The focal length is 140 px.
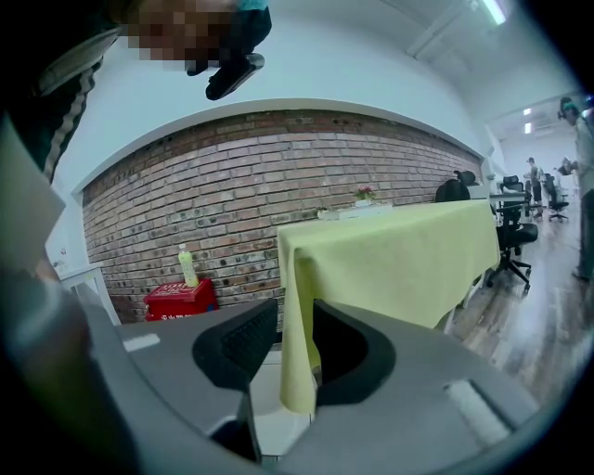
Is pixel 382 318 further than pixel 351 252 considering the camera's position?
No

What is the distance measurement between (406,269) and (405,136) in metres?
1.339

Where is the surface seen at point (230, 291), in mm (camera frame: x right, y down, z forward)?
(-388, 344, 728)

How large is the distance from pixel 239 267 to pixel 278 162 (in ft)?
2.047

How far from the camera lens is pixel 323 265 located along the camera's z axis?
156 mm

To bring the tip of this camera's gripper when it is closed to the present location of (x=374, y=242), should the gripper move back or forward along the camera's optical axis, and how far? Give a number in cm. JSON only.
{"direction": "forward", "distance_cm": 6.1}

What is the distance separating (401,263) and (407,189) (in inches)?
42.26

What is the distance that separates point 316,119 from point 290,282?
989mm

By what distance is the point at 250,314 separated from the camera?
0.255ft

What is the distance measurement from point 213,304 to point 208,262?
244 mm

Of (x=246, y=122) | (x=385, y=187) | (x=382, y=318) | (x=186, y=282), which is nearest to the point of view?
(x=382, y=318)

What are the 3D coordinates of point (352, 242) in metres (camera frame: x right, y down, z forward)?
(0.066, 0.012, 0.163)

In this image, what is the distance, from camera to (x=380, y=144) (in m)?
0.836

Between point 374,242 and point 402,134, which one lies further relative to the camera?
point 402,134

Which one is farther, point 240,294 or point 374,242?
point 240,294

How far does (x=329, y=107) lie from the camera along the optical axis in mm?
679

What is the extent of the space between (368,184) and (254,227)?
762 mm

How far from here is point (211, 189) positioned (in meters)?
0.679

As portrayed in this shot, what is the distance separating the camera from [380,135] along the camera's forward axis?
832 millimetres

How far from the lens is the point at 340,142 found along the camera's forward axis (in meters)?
0.784

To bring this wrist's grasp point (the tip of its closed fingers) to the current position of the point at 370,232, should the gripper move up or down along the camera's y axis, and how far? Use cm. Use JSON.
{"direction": "up", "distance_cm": 5.3}

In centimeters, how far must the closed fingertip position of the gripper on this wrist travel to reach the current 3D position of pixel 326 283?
6.5

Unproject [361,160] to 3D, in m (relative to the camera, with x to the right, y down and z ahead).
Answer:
(0.419, -0.470, 0.816)

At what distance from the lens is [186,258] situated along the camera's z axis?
579 millimetres

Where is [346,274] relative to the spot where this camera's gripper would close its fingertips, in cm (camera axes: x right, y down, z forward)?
(6.6, -0.2, 5.5)

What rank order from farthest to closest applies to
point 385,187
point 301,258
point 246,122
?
point 385,187 → point 246,122 → point 301,258

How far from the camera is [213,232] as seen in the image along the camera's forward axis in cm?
69.5
